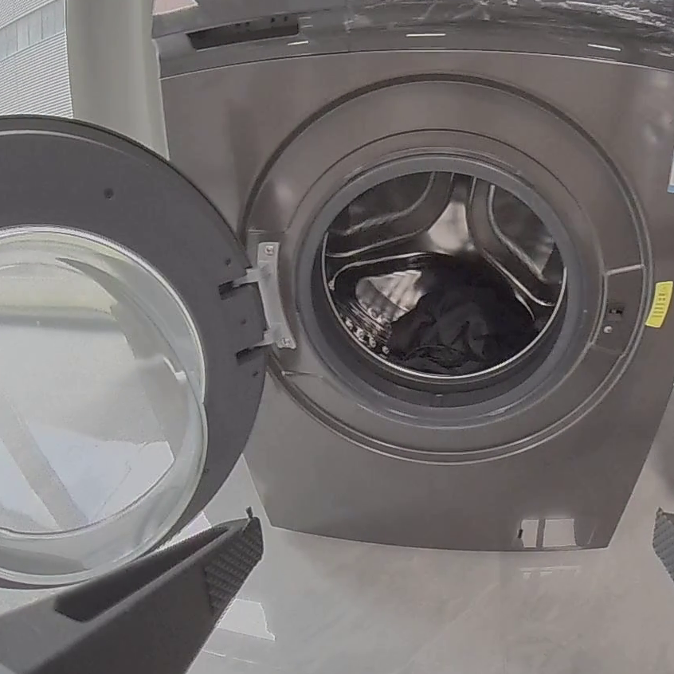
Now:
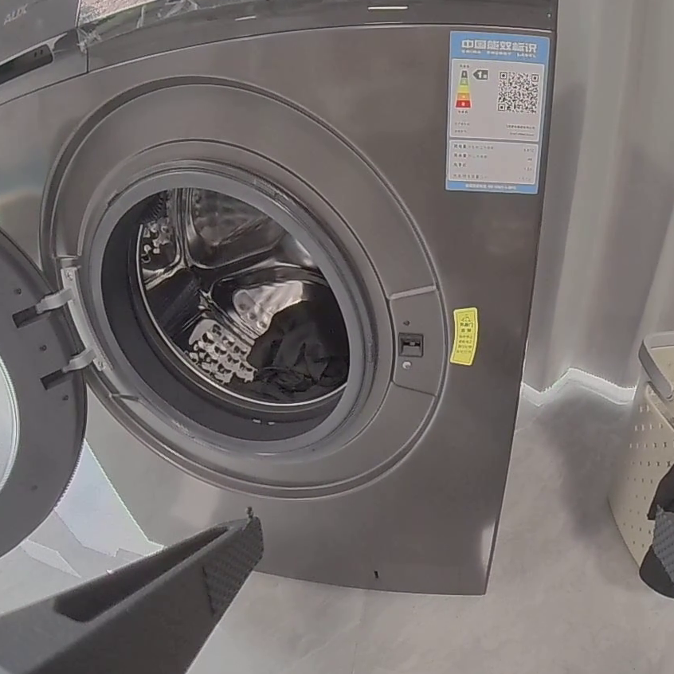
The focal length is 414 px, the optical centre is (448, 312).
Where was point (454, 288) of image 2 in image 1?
[659, 266]
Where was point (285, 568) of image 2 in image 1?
[420, 539]
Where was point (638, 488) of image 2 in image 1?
out of view
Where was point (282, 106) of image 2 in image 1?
[551, 113]
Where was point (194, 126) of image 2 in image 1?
[460, 118]
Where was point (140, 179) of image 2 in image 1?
[392, 160]
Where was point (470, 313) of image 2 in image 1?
[667, 286]
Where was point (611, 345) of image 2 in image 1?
hidden
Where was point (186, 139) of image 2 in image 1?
[447, 129]
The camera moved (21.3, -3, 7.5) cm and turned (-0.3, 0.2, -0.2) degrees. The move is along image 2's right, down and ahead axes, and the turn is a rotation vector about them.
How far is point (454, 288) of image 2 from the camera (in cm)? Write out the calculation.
Same point in image 1: (659, 266)
Lens distortion: too large to triangulate
Depth ≈ 32.8 cm
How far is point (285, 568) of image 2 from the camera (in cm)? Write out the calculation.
Same point in image 1: (420, 539)
Lens distortion: too large to triangulate
Depth ≈ 55.3 cm
